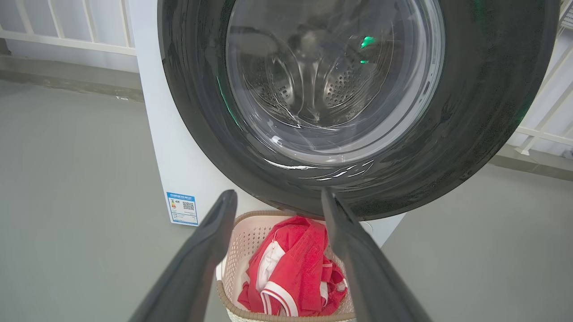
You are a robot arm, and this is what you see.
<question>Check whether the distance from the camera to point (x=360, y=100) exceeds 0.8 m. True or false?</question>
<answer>False</answer>
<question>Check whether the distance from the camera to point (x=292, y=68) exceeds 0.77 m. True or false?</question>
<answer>False</answer>
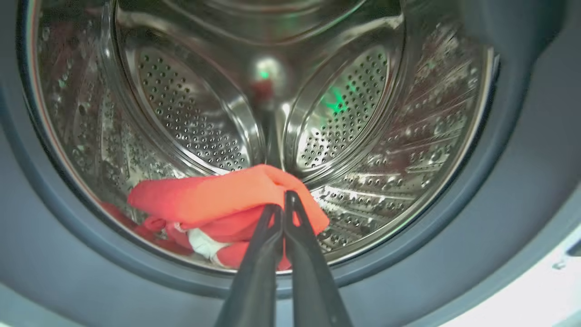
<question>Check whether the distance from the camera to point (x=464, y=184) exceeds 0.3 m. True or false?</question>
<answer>False</answer>
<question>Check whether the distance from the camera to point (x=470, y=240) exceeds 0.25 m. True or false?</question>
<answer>False</answer>
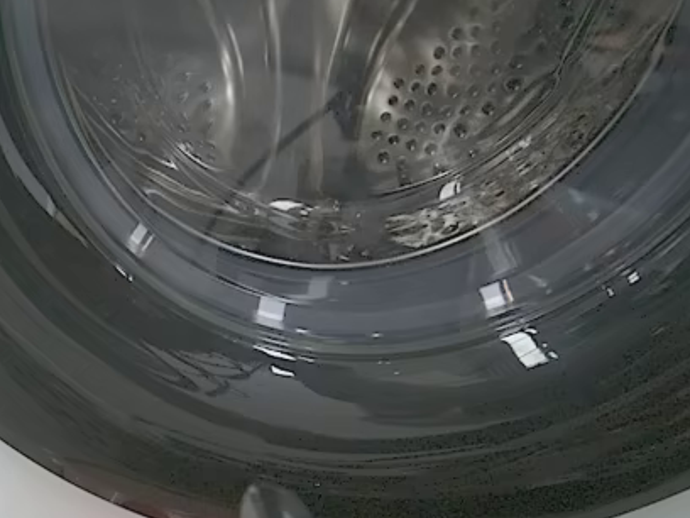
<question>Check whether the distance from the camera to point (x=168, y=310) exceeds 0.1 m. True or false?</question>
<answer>True</answer>
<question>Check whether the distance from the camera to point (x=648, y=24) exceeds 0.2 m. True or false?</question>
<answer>True</answer>
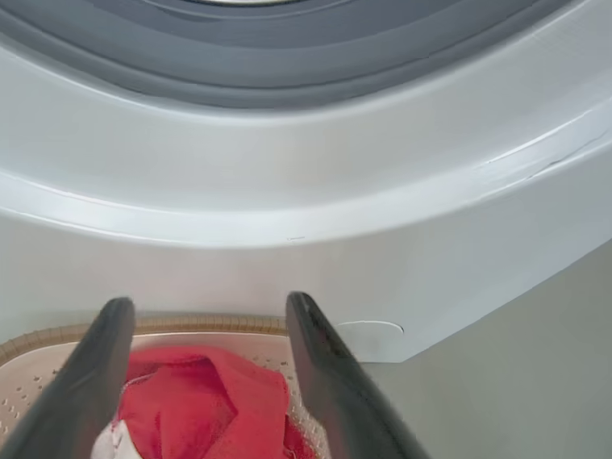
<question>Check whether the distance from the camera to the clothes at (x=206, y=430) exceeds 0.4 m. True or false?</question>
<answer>False</answer>
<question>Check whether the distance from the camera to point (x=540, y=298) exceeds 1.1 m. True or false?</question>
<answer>False</answer>
